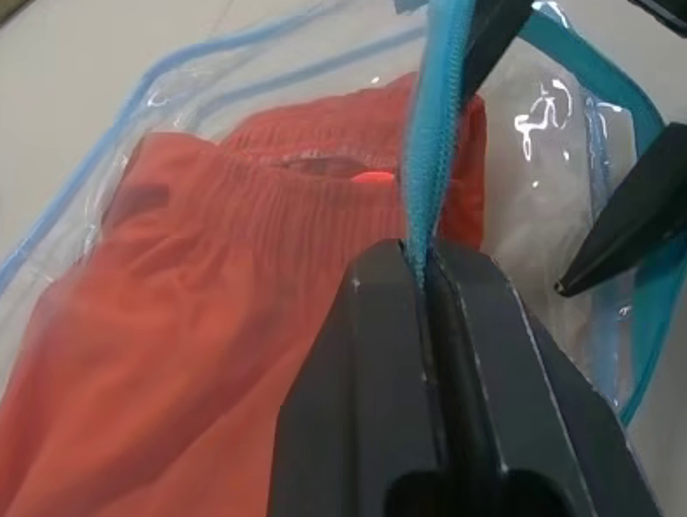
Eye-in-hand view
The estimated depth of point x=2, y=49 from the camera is 50.7 cm.
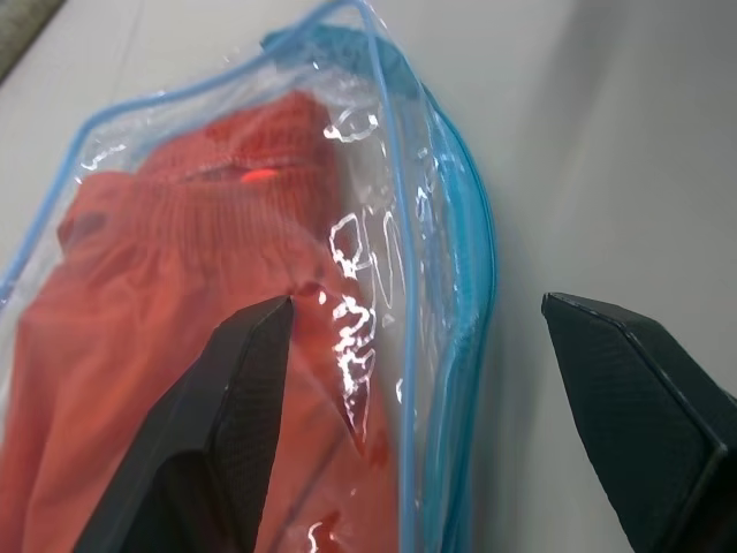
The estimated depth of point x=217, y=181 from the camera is 16.4 cm.
